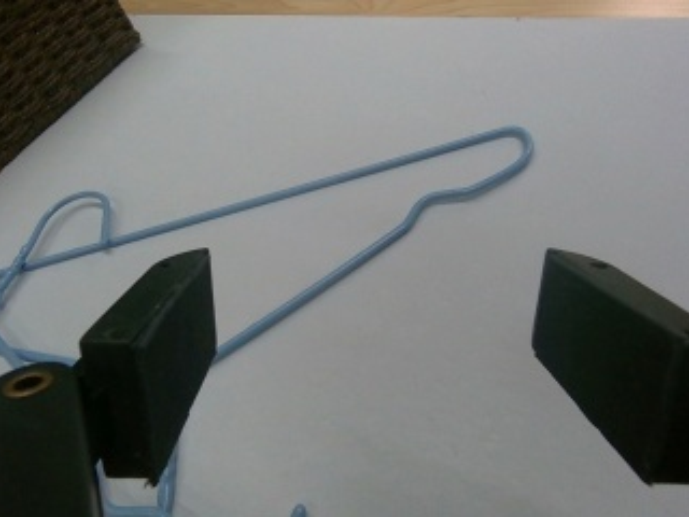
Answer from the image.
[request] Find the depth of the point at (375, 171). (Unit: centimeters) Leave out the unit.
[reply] 26.4
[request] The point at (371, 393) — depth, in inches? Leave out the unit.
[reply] 7.4
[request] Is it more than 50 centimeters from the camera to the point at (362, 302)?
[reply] Nope
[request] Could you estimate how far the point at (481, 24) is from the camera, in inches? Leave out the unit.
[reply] 13.2
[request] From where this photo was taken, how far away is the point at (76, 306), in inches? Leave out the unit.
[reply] 9.8
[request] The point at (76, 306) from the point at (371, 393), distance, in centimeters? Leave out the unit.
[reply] 17.1
